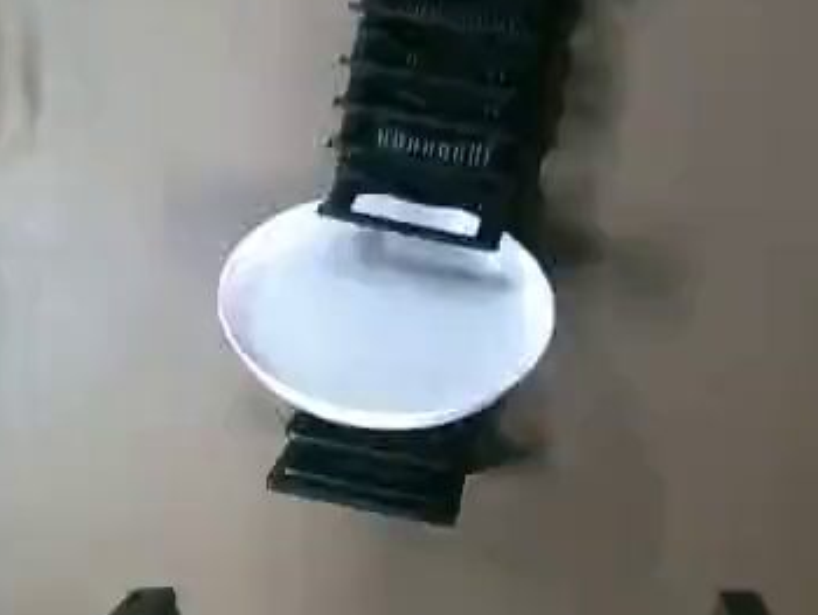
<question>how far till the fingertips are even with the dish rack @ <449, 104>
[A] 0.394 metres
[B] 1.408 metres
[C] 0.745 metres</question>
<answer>[A] 0.394 metres</answer>
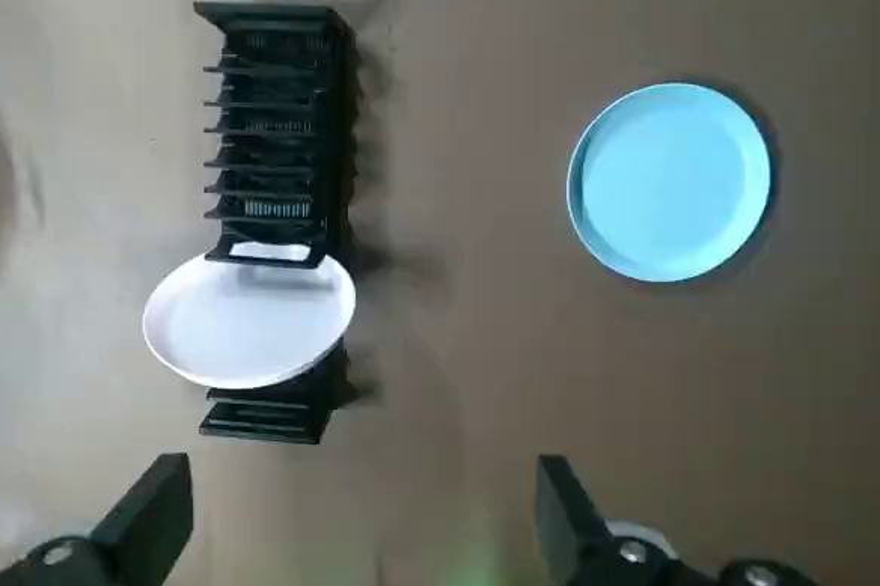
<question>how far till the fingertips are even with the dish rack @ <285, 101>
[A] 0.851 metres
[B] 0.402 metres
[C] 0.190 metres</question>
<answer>[B] 0.402 metres</answer>
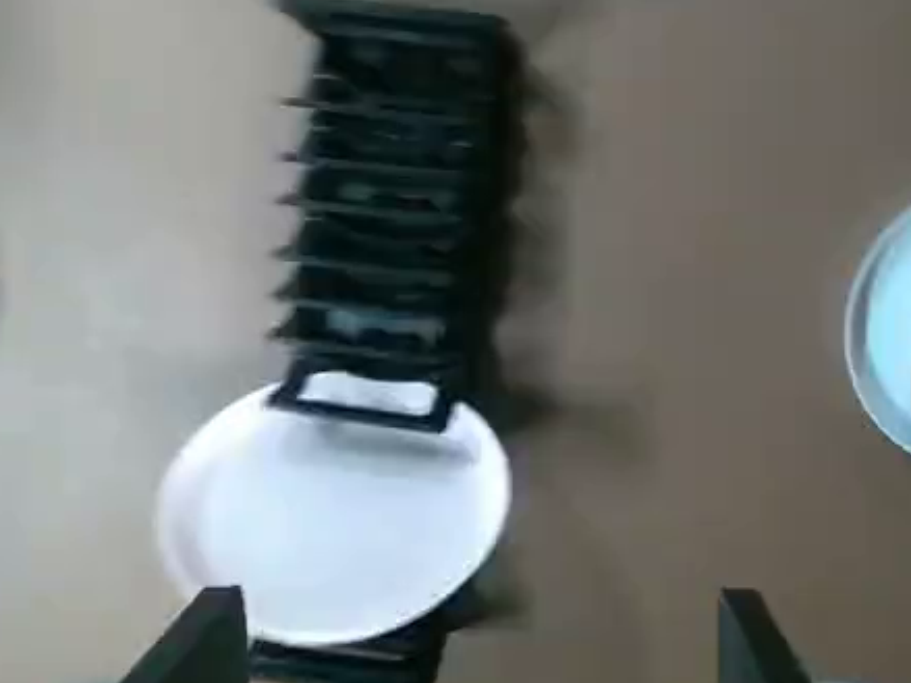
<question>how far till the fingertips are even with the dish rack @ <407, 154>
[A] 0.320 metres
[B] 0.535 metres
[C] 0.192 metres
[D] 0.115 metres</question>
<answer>[A] 0.320 metres</answer>
